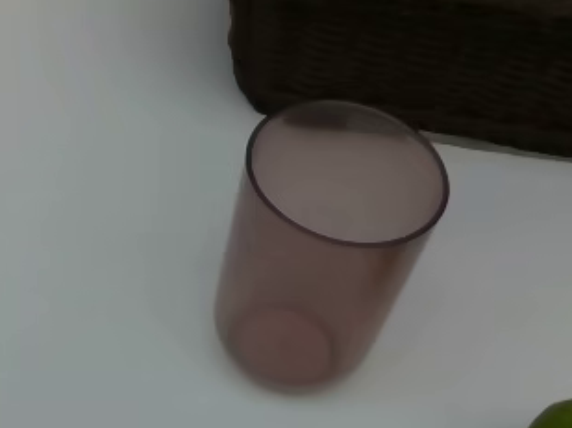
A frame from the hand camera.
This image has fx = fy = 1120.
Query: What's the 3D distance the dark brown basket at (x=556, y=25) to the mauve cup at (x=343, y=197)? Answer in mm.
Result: 132 mm.
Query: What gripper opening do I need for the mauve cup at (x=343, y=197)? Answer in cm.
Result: 6.3 cm.
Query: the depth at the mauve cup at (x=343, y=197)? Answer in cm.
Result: 40.6 cm.
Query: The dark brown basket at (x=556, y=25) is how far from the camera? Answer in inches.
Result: 18.0 in.
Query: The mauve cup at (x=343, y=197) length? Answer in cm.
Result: 10.7 cm.
